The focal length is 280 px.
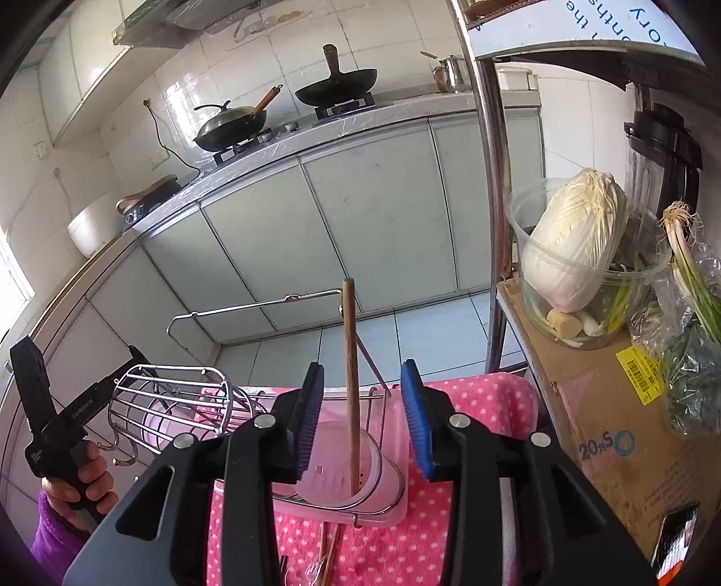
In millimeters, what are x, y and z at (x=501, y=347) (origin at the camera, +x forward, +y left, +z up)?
(552, -308, -109)

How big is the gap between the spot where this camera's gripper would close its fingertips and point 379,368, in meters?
0.914

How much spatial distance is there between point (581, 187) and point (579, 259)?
10.8 cm

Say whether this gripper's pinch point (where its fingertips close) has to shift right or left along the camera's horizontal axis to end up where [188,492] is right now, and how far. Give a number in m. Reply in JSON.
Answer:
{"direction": "left", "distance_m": 0.046}

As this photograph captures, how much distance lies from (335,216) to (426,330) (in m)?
0.559

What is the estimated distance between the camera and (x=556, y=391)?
0.260 meters

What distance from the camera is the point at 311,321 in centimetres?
118.9

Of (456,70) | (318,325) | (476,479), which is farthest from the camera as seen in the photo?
(318,325)

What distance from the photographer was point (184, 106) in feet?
3.192

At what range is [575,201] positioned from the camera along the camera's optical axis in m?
0.250

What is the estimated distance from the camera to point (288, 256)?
3.155 ft

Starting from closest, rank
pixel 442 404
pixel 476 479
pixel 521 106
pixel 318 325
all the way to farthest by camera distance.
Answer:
pixel 476 479
pixel 442 404
pixel 521 106
pixel 318 325

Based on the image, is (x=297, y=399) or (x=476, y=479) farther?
(x=297, y=399)

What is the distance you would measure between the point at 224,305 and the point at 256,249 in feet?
1.150

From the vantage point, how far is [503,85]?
58.5 cm

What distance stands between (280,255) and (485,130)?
2.671 ft

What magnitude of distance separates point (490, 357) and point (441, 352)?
40.6cm

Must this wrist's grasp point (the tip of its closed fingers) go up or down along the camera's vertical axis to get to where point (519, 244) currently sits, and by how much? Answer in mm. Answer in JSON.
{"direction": "up", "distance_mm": 104}

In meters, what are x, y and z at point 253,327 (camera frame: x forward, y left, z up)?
(1.215, 0.501, -0.137)

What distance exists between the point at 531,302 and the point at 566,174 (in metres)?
0.591

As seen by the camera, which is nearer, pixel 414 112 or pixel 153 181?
pixel 414 112

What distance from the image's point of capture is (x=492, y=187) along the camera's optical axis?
0.344 m

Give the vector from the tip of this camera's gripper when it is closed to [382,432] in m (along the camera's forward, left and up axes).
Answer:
(0.161, -0.023, -0.117)

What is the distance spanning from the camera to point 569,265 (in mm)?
237

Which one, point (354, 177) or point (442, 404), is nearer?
point (442, 404)

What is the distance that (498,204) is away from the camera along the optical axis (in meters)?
0.353

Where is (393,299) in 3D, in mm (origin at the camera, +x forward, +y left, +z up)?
(1108, -125, -8)
